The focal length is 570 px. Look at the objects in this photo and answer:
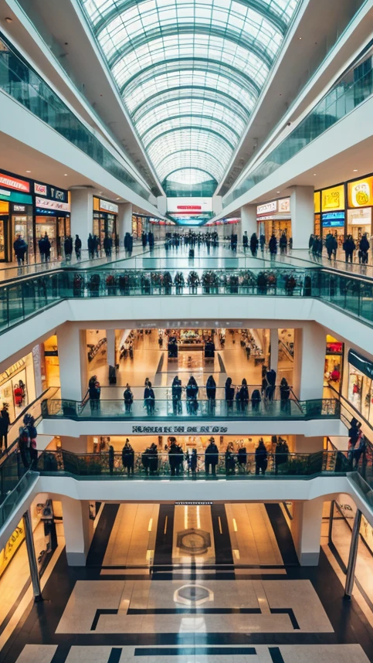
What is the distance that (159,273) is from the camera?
18.2 metres

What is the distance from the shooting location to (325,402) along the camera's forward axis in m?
17.5

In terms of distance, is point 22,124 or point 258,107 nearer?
point 22,124

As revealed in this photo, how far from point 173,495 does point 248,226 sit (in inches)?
1086

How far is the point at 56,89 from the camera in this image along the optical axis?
23207 mm

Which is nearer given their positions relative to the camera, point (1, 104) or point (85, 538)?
point (1, 104)

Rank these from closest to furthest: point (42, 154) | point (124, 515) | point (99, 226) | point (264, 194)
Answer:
point (42, 154) < point (124, 515) < point (264, 194) < point (99, 226)

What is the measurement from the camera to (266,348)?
87.7ft

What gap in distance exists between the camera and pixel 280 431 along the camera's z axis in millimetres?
17444

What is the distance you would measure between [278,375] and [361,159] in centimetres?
1051

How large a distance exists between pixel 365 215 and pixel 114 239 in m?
20.6

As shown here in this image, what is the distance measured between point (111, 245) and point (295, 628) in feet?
72.6

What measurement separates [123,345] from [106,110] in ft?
49.5

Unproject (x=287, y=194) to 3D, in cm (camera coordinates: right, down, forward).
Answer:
(476, -644, 2718)

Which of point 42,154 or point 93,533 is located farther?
point 93,533

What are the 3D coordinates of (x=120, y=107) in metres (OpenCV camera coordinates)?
(-3.86, -13.04, 33.89)

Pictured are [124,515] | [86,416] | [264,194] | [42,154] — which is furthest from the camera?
[264,194]

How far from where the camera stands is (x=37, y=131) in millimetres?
14021

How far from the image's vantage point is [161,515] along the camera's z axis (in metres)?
21.7

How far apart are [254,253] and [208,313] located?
32.8 feet

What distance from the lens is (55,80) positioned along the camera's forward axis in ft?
73.3

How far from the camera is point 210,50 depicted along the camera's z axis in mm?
40008

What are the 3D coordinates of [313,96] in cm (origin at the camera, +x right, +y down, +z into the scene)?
(528, -980, 2422)
